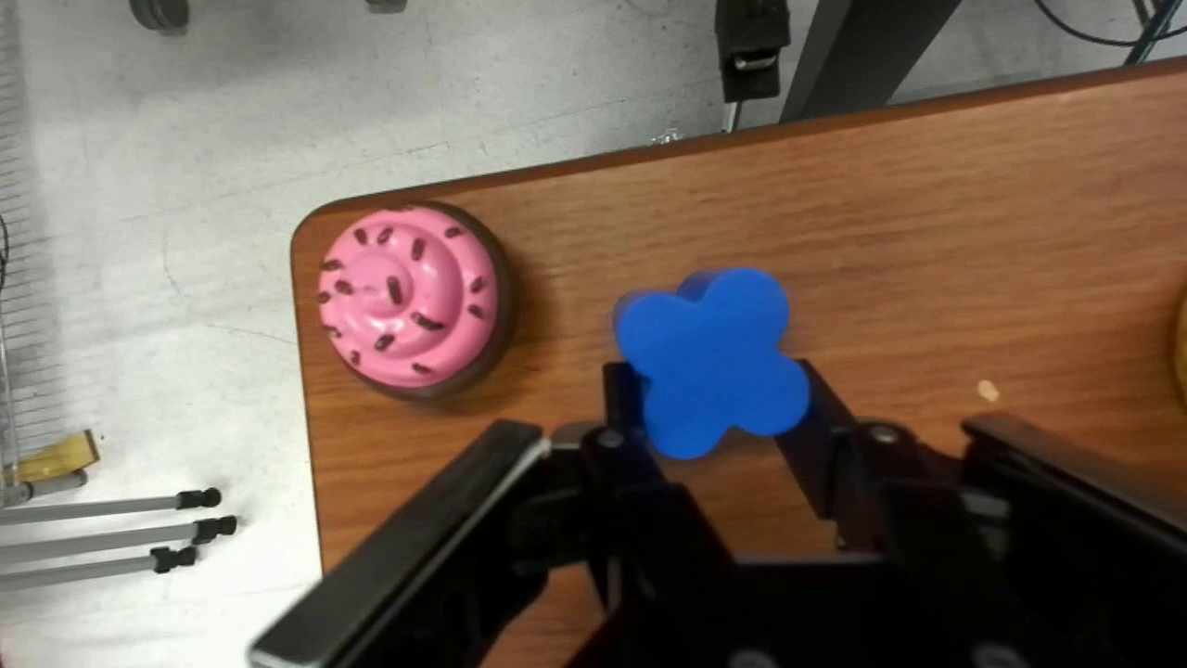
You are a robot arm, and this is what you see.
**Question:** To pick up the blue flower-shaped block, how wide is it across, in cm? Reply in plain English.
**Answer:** Close to 3.3 cm.

